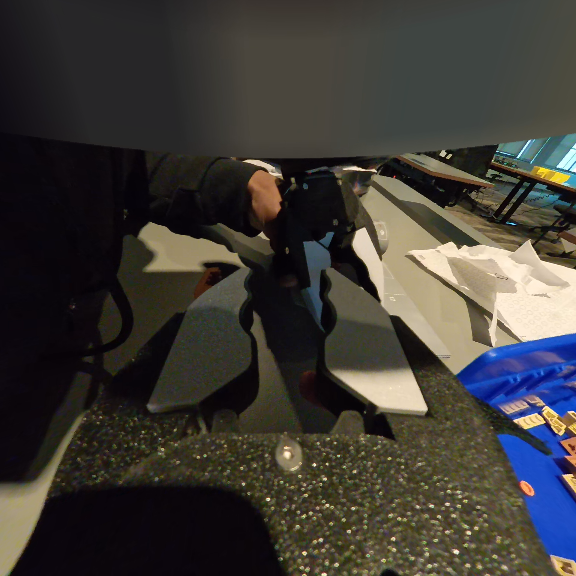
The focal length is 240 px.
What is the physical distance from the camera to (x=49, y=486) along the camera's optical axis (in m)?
0.122

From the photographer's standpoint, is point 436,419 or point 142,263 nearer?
point 436,419

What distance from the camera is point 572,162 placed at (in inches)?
192.99

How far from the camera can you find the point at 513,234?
12.156 feet

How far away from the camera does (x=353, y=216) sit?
23.5cm

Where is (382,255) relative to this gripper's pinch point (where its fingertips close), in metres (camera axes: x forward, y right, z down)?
(0.256, 0.157, -0.045)

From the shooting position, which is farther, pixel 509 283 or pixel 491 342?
pixel 509 283

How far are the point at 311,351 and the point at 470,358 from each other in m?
0.176

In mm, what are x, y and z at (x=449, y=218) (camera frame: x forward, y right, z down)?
(660, 442, -190)

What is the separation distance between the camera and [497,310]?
0.312m

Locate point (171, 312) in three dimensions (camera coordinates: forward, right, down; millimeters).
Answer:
(221, -107, 23)

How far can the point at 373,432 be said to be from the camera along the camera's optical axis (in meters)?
0.066

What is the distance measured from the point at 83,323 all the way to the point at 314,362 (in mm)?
192

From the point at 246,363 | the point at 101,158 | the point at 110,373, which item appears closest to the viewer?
the point at 246,363

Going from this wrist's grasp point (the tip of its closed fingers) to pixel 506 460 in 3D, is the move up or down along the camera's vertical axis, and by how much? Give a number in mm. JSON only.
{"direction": "down", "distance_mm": 48}

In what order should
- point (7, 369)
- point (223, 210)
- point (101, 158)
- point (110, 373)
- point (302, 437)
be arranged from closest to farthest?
point (302, 437)
point (7, 369)
point (110, 373)
point (101, 158)
point (223, 210)

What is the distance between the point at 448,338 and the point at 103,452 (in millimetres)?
315

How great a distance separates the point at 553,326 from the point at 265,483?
40.7 centimetres

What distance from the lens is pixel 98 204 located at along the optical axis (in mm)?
190

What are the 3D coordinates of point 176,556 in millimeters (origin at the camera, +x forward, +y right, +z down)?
(38, -17, 42)

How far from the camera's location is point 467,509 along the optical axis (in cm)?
4.3

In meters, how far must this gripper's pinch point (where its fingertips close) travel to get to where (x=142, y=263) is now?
0.200

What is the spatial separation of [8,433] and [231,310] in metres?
0.157

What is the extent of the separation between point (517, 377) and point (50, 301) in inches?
11.17

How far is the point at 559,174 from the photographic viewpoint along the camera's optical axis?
3330mm

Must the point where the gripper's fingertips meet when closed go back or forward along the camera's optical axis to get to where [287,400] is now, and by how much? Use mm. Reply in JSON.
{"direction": "forward", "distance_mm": 37}

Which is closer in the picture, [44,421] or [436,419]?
[436,419]
